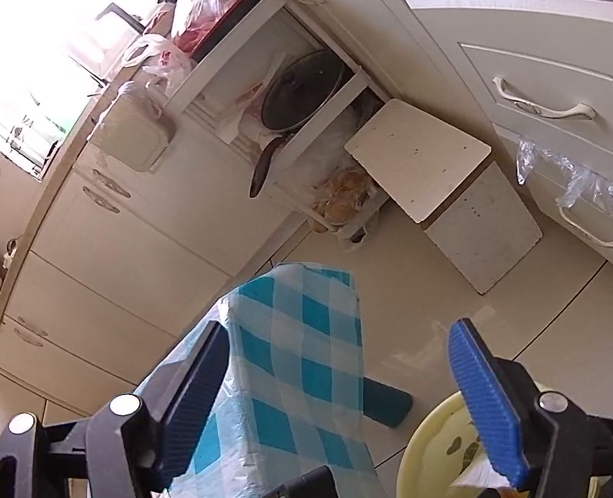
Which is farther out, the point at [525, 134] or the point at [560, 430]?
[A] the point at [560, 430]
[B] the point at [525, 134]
B
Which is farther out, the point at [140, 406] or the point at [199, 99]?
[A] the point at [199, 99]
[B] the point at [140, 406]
A
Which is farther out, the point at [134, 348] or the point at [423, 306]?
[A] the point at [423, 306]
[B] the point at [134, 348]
B
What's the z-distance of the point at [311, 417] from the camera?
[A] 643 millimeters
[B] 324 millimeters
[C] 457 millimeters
C
